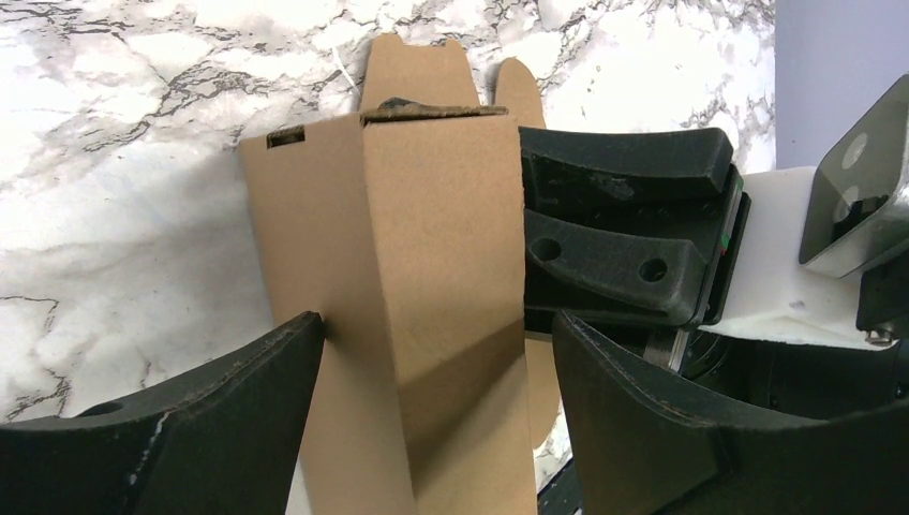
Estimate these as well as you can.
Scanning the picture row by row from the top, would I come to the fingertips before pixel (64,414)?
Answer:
Yes.
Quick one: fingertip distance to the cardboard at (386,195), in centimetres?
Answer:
5.0 cm.
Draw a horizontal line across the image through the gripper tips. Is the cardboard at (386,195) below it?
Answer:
No.
